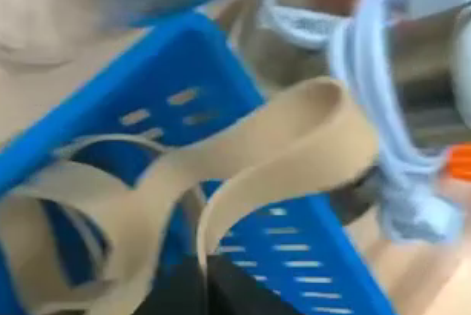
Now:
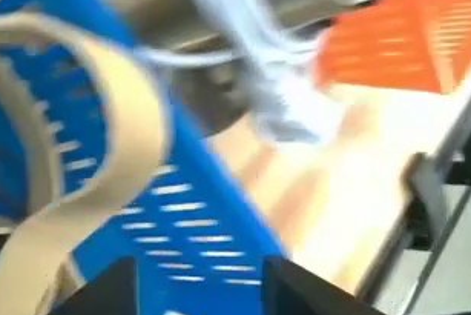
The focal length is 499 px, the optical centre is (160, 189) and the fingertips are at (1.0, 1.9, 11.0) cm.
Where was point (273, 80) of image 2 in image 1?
[406, 189]
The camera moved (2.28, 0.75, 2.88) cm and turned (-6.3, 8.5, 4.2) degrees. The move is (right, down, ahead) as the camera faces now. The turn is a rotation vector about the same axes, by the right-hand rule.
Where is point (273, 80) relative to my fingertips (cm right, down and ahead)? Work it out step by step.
Match in image 1: (406, 189)
Lens distortion: small
With the camera's turn undone = (406, 189) rotated by (6.3, -8.5, -4.2) degrees = (319, 121)
Shift in x = 319 - 273 = 46 px
Pixels from centre = 319 - 160 = 159 px
Depth = (focal length * move right - pixels from centre * move ahead) / shift = (499 * 2.28 - 159 * 2.88) / 46 = (1137.72 - 457.92) / 46 = 679.8 / 46 = 14.8 cm
Right of the camera = (x - centre x) * depth / focal length = (273 - 160) * 14.8 / 499 = 3.4 cm
Down from the camera = (y - centre y) * depth / focal length = (80 - 189) * 14.8 / 499 = -3.2 cm
Offset = (right, down, depth) - fingertips = (3.4, -3.2, 14.8) - (1.0, 1.9, 11.0) = (2.4, -5.1, 3.8) cm
Between the fingers? no
